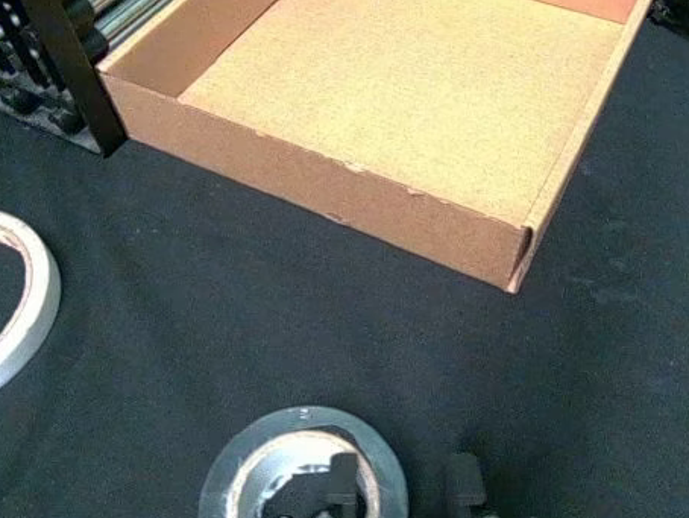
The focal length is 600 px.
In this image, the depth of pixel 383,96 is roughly 30.3 cm.
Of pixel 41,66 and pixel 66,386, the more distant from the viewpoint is pixel 41,66.
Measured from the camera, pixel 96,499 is 19.6 cm away.
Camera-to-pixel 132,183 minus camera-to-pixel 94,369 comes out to 5.7 cm.
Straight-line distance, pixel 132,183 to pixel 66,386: 10.1 cm.
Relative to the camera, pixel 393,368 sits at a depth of 21.5 cm.
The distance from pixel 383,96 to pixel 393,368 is 14.9 cm.
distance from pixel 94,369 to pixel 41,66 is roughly 14.7 cm
